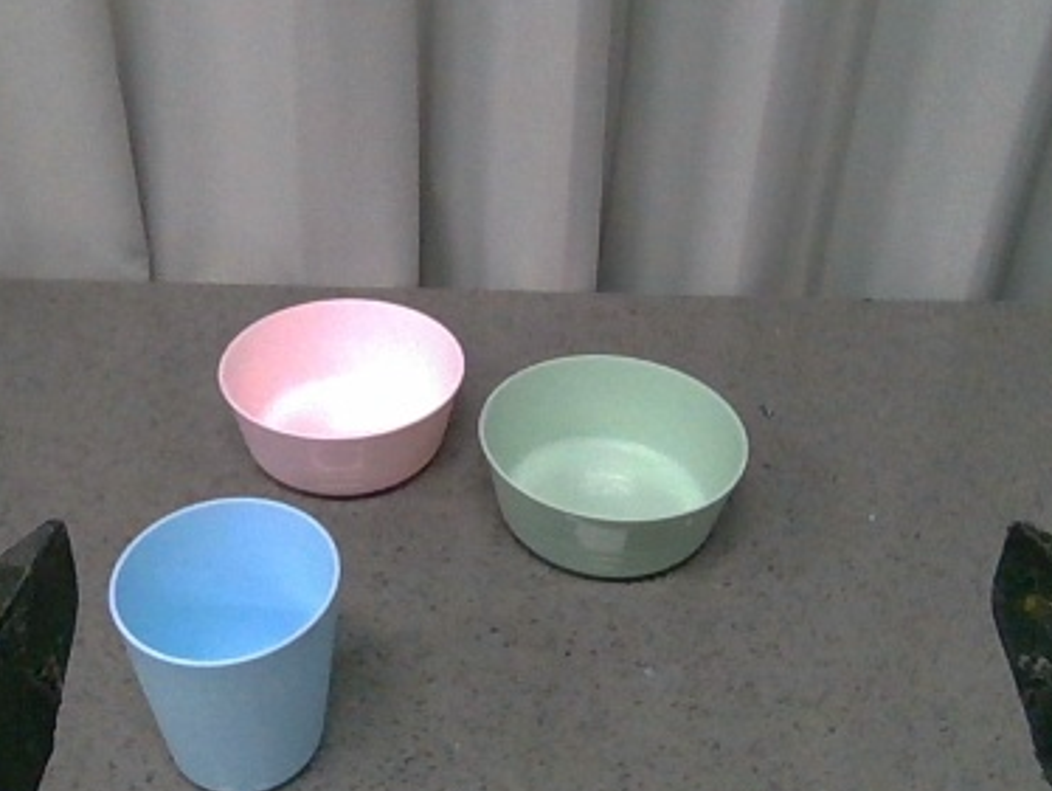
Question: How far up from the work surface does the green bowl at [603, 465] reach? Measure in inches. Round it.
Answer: about 2 inches

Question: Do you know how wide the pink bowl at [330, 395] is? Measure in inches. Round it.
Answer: about 4 inches

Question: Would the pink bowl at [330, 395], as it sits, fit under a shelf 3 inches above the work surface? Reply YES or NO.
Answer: YES

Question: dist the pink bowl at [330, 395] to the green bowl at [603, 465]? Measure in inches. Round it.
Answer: about 6 inches

